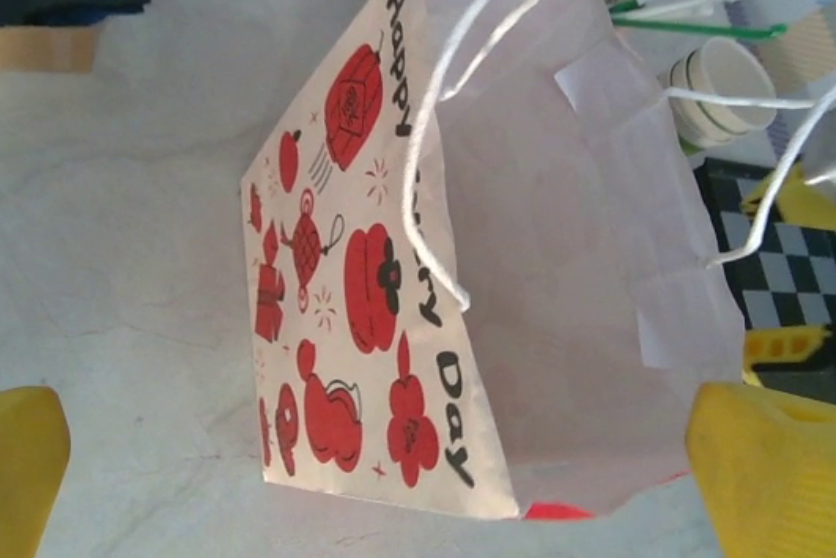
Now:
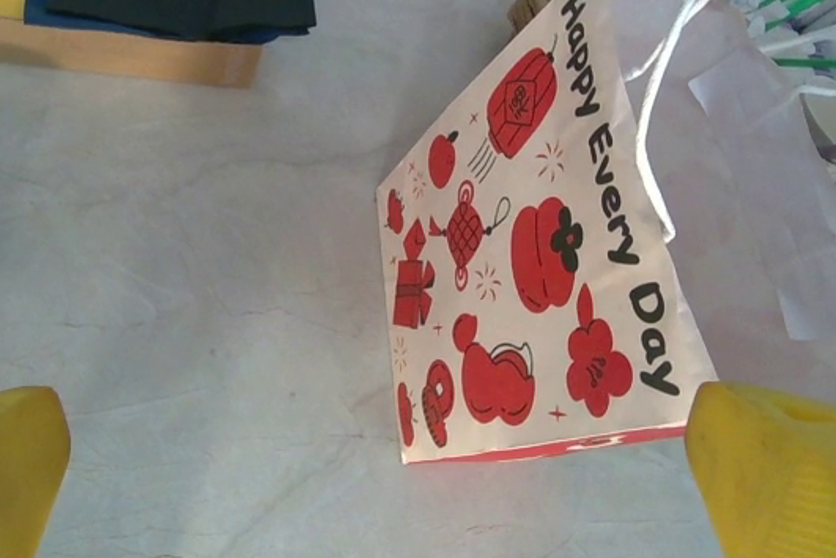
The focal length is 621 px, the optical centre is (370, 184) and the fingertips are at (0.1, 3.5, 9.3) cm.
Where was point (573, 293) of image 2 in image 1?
[395, 339]
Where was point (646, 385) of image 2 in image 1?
[449, 465]
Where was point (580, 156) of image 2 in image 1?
[400, 183]
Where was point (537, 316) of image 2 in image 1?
[365, 356]
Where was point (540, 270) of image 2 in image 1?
[368, 305]
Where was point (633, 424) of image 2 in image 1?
[438, 506]
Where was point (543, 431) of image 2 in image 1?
[368, 486]
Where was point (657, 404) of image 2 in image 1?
[458, 490]
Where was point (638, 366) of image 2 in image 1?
[443, 441]
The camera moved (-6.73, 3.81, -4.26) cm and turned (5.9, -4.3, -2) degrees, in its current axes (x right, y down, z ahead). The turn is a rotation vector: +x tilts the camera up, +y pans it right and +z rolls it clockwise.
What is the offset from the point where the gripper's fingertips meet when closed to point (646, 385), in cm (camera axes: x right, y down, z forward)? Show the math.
In image 1: (449, 465)
Lens distortion: small
With the camera's turn undone = (449, 465) rotated by (-5.9, 4.3, 2) degrees = (491, 554)
Disparity in y = 554 - 385 = 169 px
Pixels from centre = 554 - 184 = 370 px
Depth = (focal length * move down - pixels from centre * move ahead) / disparity = (621 * 3.81 - 370 * (-4.26)) / 169 = (2366.01 - (-1576.2)) / 169 = 3942.21 / 169 = 23.3 cm
Right of the camera = (x - centre x) * depth / focal length = (646 - 370) * 23.3 / 621 = 10.4 cm
Down from the camera = (y - centre y) * depth / focal length = (385 - 184) * 23.3 / 621 = 7.5 cm
Offset = (right, down, depth) - fingertips = (10.4, 7.5, 23.3) - (0.1, 3.5, 9.3) = (10.3, 4.0, 14.0) cm
Between the fingers? no
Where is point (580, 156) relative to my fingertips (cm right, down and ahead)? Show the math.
In image 1: (400, 183)
Lens distortion: small
With the camera's turn undone = (400, 183) rotated by (-5.9, 4.3, 2) degrees = (446, 249)
Disparity in x = 446 - 580 = -134 px
Pixels from centre = 446 - 370 = 76 px
Depth = (focal length * move right - pixels from centre * move ahead) / disparity = (621 * (-6.73) - 76 * (-4.26)) / (-134) = (-4179.33 - (-323.76)) / (-134) = -3855.57 / (-134) = 28.8 cm
Right of the camera = (x - centre x) * depth / focal length = (580 - 370) * 28.8 / 621 = 9.7 cm
Down from the camera = (y - centre y) * depth / focal length = (156 - 184) * 28.8 / 621 = -1.3 cm
Offset = (right, down, depth) - fingertips = (9.7, -1.3, 28.8) - (0.1, 3.5, 9.3) = (9.6, -4.8, 19.5) cm
Between the fingers? no
